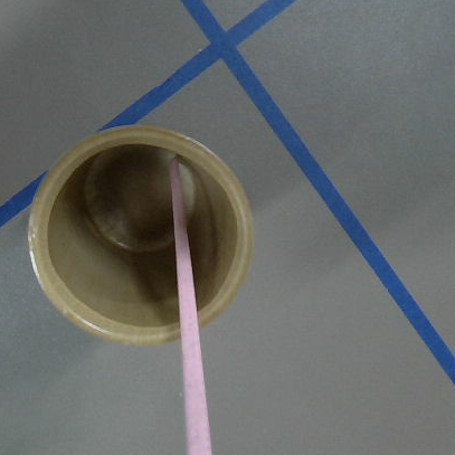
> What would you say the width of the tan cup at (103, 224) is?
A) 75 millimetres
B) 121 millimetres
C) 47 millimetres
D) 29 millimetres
A
